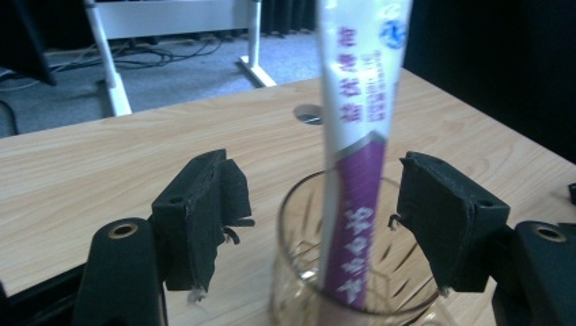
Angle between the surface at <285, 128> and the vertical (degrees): 90 deg
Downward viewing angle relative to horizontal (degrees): 42 deg
